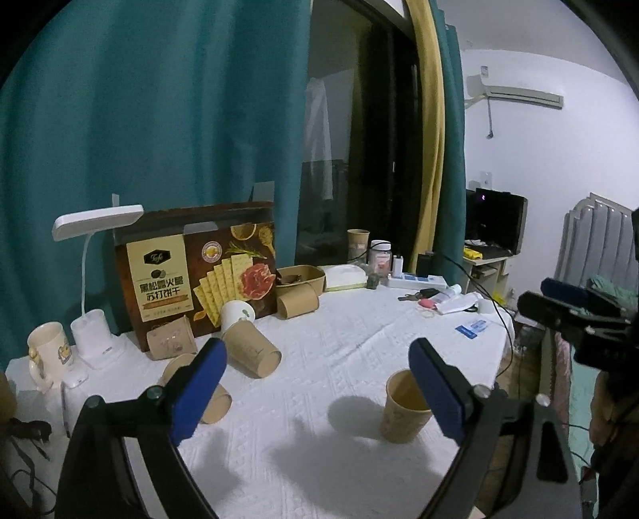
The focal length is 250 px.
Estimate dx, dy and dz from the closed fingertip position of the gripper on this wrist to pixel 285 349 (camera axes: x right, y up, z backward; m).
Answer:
(-0.057, -0.108, -0.298)

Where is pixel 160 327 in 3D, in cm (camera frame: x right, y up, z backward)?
(-27.6, -9.9, -36.0)

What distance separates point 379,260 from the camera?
748 millimetres

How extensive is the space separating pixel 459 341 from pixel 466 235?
1.39m

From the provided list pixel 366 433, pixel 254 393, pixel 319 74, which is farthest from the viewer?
pixel 319 74

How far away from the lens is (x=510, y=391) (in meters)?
0.99

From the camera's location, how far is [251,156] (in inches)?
20.13

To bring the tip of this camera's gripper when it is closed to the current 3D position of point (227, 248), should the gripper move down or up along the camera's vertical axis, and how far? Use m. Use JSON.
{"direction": "up", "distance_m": 0.077}

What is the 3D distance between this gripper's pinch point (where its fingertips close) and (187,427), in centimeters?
8.3

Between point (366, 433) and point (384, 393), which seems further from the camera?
point (384, 393)

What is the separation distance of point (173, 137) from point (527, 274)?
236.6 centimetres

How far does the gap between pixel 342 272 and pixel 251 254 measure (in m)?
0.28

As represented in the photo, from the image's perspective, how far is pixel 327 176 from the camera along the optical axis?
135.3 cm

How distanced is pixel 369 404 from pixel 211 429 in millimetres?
222

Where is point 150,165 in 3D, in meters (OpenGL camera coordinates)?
(-0.339, 0.215, -0.380)

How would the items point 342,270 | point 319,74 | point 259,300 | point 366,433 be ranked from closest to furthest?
1. point 366,433
2. point 259,300
3. point 342,270
4. point 319,74

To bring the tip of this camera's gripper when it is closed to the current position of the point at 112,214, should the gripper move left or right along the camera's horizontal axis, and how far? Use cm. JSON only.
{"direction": "left", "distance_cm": 27.5}

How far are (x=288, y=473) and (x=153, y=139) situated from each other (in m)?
0.60

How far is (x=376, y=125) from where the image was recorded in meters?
1.11

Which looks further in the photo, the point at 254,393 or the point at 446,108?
the point at 446,108

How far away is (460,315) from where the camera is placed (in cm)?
53.7

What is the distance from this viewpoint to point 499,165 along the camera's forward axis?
1484 millimetres

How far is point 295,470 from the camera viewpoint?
8.15 inches

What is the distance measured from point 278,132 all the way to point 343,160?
37.33 inches

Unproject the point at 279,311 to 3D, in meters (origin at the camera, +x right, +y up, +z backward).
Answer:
(-0.085, -0.091, -0.547)

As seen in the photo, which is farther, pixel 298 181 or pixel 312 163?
pixel 312 163

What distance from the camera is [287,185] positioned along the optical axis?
0.56 meters
